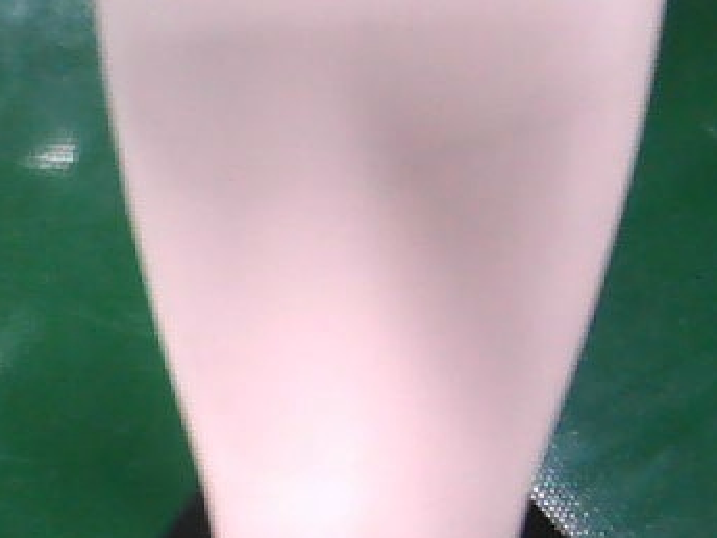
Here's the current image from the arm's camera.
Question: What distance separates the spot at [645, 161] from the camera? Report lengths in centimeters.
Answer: 15

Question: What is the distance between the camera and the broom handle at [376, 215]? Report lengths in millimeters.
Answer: 77

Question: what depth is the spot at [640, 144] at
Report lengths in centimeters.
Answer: 15

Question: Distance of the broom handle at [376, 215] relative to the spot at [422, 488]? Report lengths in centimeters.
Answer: 2

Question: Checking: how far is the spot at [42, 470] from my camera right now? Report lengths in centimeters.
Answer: 17

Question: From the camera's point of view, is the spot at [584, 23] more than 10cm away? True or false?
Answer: False

